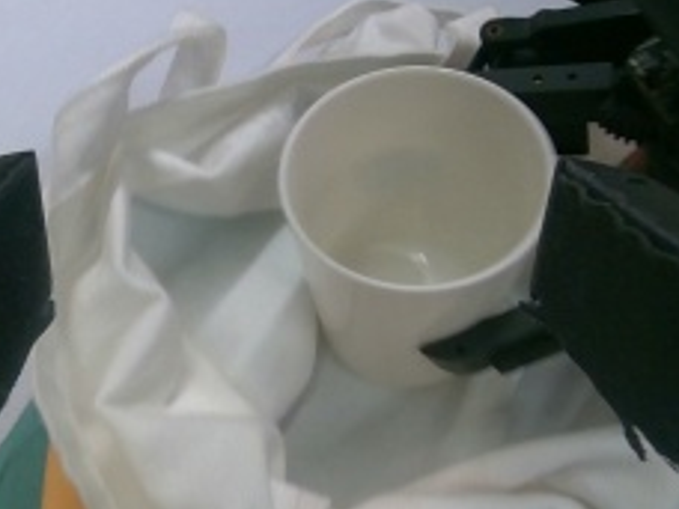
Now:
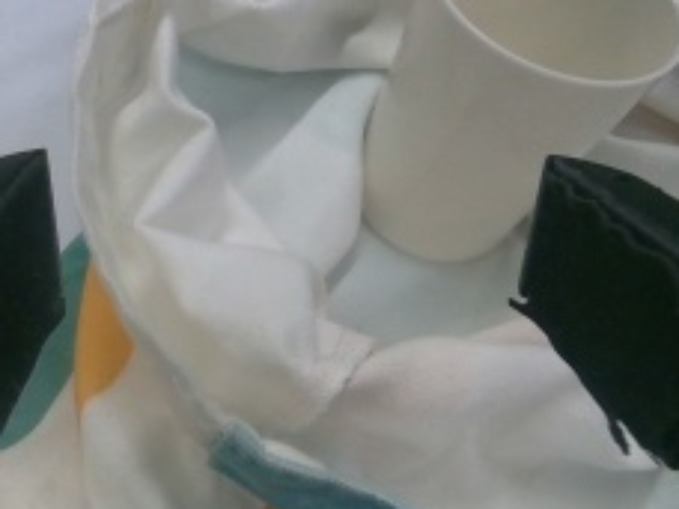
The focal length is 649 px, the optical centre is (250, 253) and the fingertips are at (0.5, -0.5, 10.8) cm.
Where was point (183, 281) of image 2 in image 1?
[141, 463]
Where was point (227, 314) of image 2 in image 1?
[185, 496]
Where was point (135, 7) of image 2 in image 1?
[86, 189]
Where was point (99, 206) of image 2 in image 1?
[60, 385]
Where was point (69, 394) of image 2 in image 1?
out of view
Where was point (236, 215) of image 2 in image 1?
[193, 371]
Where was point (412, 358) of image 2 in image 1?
out of view
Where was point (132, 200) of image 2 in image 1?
[93, 373]
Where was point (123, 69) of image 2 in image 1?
[79, 235]
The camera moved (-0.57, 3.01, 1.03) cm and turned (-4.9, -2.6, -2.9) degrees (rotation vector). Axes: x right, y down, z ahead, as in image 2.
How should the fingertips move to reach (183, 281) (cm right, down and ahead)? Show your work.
In image 1: (141, 463)
Lens distortion: small
With the camera's turn undone = (141, 463) rotated by (4.9, 2.6, 2.9) degrees = (164, 397)
Shift in y = 397 - 281 = 116 px
Pixels from centre = 397 - 253 = 144 px
Depth = (focal length · move down - pixels from centre · move ahead) / shift = (649 · 3.01 - 144 · 1.03) / 116 = (1953.49 - 148.32) / 116 = 1805.17 / 116 = 15.6 cm
Right of the camera = (x - centre x) · depth / focal length = (183 - 250) · 15.6 / 649 = -1.6 cm
Down from the camera = (y - centre y) · depth / focal length = (281 - 253) · 15.6 / 649 = 0.7 cm
From the fingertips = (right, down, depth) - fingertips = (-1.6, 0.7, 15.6) - (0.5, -0.5, 10.8) = (-2.1, 1.2, 4.8) cm
If I closed now, would that point be between the fingertips? no
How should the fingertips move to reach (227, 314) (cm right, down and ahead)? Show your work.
In image 1: (185, 496)
Lens distortion: small
With the camera's turn undone = (185, 496) rotated by (4.9, 2.6, 2.9) degrees = (206, 431)
Shift in y = 431 - 314 = 117 px
Pixels from centre = 431 - 253 = 178 px
Depth = (focal length · move down - pixels from centre · move ahead) / shift = (649 · 3.01 - 178 · 1.03) / 117 = (1953.49 - 183.34) / 117 = 1770.15 / 117 = 15.1 cm
Right of the camera = (x - centre x) · depth / focal length = (227 - 250) · 15.1 / 649 = -0.5 cm
Down from the camera = (y - centre y) · depth / focal length = (314 - 253) · 15.1 / 649 = 1.4 cm
From the fingertips = (right, down, depth) - fingertips = (-0.5, 1.4, 15.1) - (0.5, -0.5, 10.8) = (-1.0, 1.9, 4.3) cm
If I closed now, would that point be between the fingertips? no
